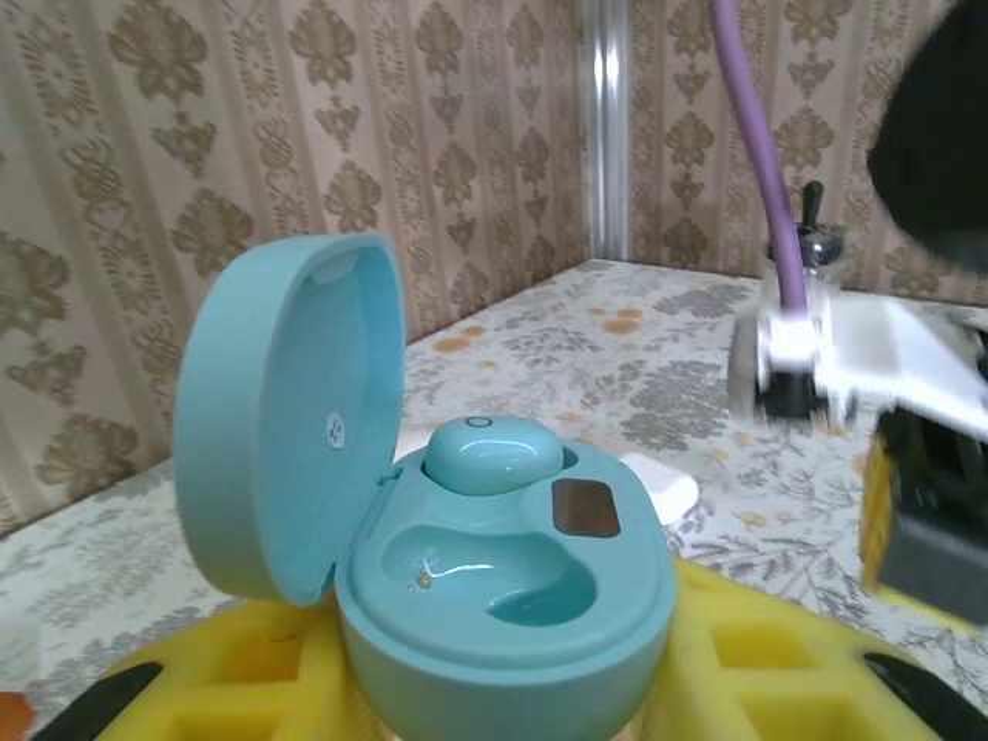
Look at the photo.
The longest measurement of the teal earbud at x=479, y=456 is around 0.020 m.
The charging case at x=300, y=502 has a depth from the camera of 0.071 m.
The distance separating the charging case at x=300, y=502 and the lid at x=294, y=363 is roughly 0.016 m.
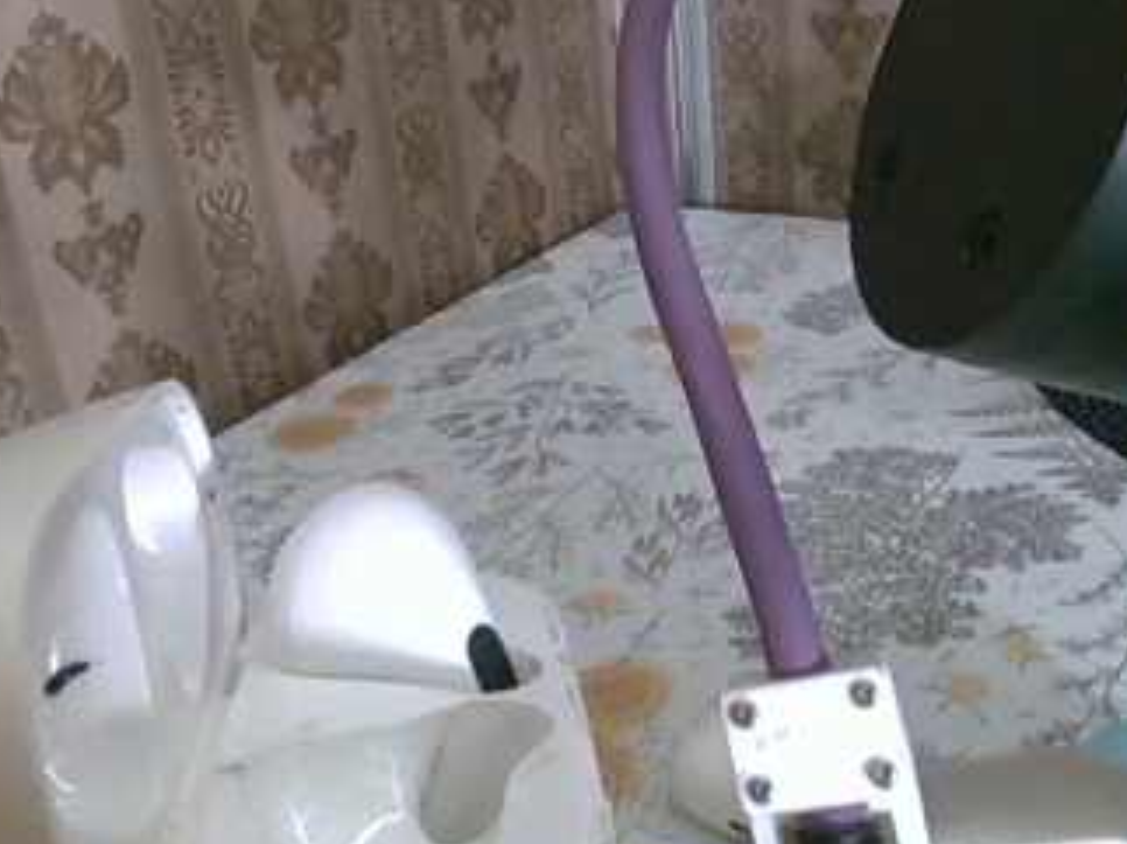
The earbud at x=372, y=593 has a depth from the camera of 0.079 m.
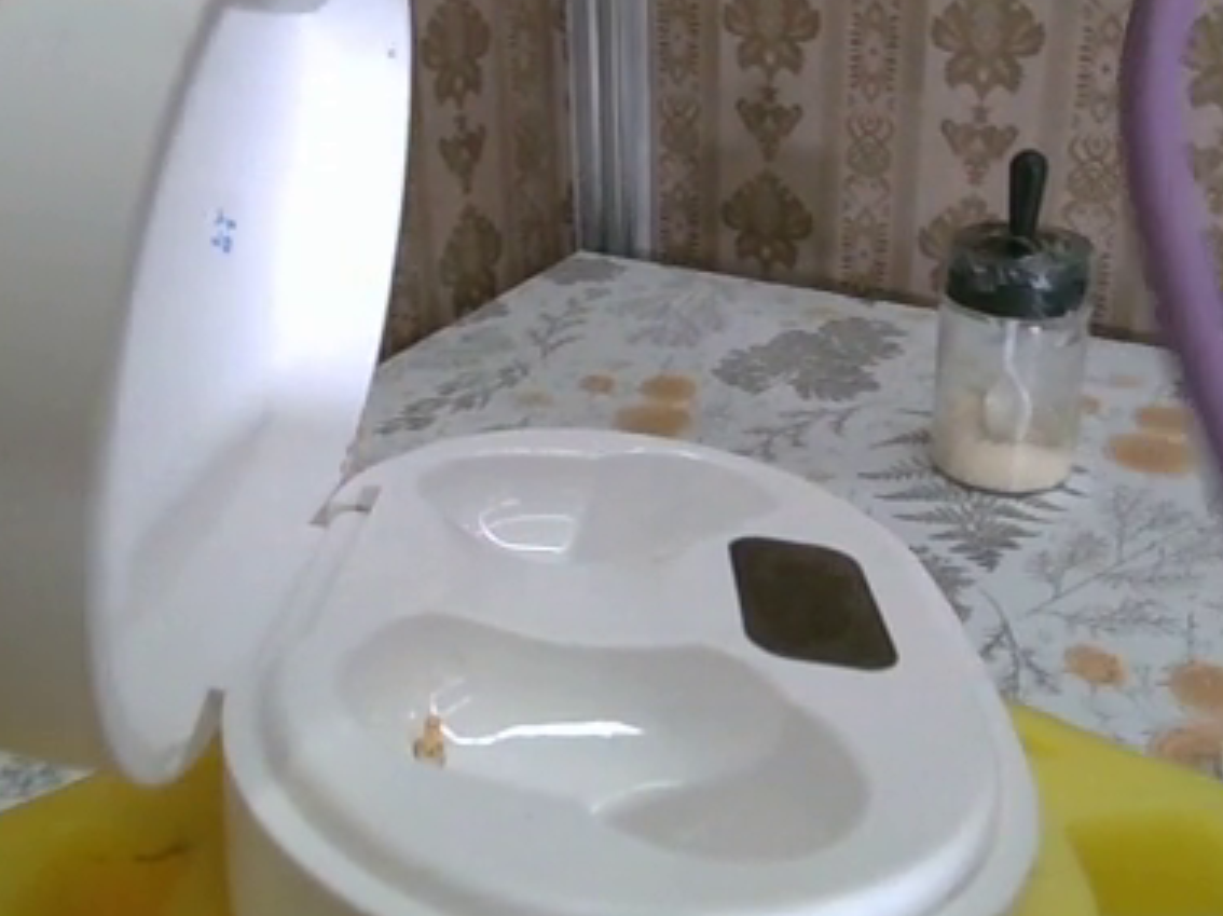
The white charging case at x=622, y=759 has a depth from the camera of 0.060 m.
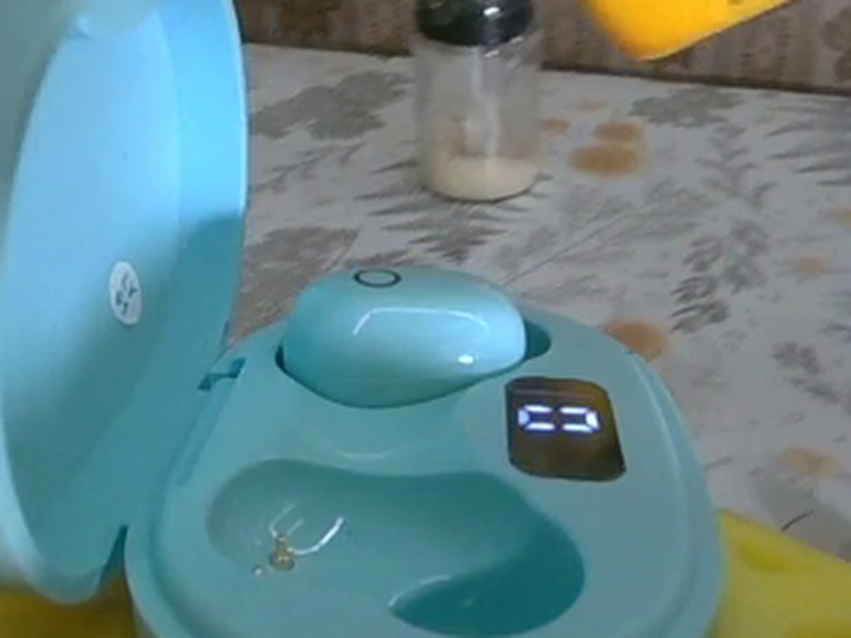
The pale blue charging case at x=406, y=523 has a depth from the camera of 0.074 m.
